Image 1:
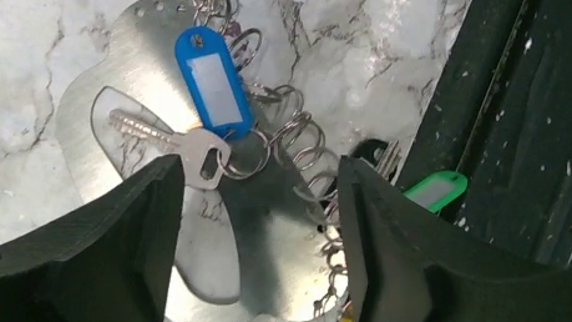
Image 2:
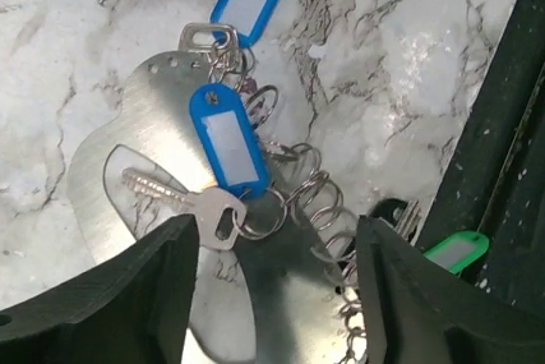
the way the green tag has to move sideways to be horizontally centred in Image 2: left.
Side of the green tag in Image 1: right.
